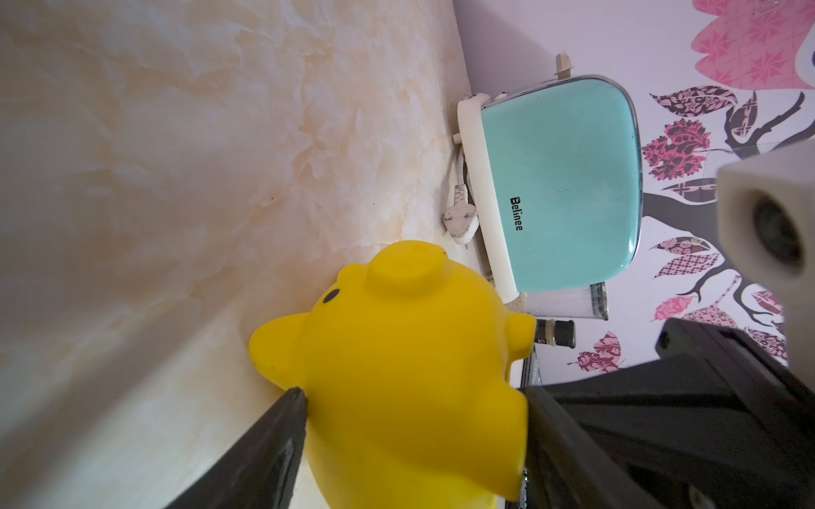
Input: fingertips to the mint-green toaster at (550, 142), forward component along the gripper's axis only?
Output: 288 mm
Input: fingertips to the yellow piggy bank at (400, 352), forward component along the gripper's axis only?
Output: 7 mm
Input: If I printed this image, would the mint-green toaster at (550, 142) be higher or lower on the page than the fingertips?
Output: higher
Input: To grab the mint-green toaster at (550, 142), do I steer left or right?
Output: right
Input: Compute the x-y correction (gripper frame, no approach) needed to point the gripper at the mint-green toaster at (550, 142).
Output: right by 165 mm / up by 36 mm
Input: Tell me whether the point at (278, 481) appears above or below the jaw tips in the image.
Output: below
